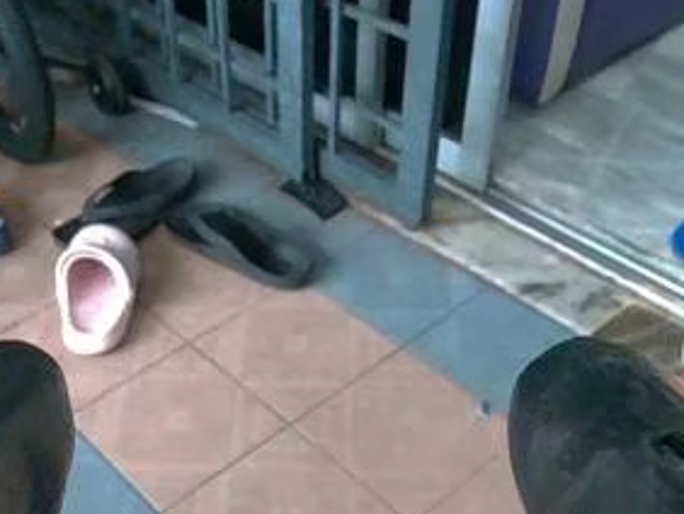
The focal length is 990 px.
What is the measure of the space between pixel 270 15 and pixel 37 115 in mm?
352

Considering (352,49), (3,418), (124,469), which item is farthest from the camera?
(352,49)

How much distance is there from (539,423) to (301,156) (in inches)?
52.21

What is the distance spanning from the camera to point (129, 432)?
110.2 cm

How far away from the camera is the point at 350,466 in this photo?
107.2cm

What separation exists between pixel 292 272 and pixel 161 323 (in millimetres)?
183

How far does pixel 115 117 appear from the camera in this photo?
157.2 cm

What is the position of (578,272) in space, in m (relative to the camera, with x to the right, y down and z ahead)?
(0.296, 0.022, 1.305)

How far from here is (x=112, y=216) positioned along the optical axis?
1.316 metres

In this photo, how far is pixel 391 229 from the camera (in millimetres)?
1375

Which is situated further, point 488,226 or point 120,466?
point 488,226

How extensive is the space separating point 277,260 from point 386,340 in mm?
197

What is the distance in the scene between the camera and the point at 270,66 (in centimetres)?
141.1

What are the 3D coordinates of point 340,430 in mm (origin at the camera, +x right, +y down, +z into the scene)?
(-3, 195, 1110)

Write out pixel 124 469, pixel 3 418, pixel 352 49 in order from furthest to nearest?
pixel 352 49
pixel 124 469
pixel 3 418

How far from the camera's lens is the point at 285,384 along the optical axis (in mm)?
1160

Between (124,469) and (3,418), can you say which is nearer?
(3,418)

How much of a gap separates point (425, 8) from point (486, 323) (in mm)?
380

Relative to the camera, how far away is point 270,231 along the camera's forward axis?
1.368m

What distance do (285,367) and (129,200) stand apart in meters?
0.353

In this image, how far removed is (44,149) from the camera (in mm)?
1429

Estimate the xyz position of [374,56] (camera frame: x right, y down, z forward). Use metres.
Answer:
(0.038, -0.257, 1.321)

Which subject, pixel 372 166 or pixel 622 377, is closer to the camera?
pixel 622 377
